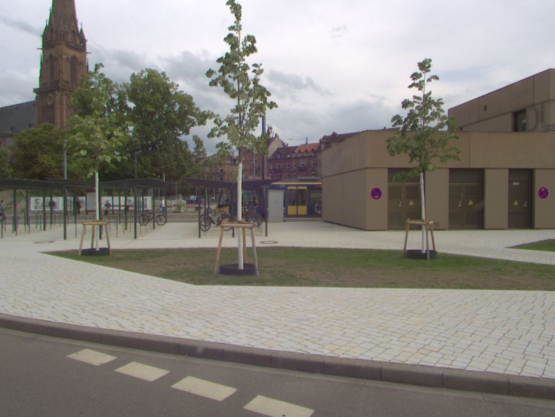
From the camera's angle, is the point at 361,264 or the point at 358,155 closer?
the point at 361,264

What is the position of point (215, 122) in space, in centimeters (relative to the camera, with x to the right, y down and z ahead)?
(-140, -187, 907)

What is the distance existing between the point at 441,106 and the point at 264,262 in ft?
22.5

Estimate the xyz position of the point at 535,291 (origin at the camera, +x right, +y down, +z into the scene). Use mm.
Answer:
(4565, 1419, 7409)

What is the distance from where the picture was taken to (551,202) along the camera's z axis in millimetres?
20242

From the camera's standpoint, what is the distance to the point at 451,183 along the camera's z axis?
19949 millimetres

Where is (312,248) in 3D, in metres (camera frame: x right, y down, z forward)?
(1.26, 1.40, 14.96)

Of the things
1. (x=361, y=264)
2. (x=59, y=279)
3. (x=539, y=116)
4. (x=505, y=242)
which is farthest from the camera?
(x=539, y=116)

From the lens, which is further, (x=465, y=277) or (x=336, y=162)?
(x=336, y=162)

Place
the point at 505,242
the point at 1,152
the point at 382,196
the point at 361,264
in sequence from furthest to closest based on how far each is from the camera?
the point at 1,152
the point at 382,196
the point at 505,242
the point at 361,264

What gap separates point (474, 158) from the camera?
64.6 feet

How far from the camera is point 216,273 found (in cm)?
887

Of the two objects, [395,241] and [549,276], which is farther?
[395,241]

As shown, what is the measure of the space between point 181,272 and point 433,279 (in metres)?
5.46

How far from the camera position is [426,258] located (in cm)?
1208

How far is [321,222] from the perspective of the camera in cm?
2693

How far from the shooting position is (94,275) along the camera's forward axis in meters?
8.34

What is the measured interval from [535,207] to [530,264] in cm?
1100

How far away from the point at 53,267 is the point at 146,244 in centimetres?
641

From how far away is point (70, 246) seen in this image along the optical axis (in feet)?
48.9

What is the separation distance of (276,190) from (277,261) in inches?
594

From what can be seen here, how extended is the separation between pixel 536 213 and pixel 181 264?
1760cm

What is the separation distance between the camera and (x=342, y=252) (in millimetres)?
14301
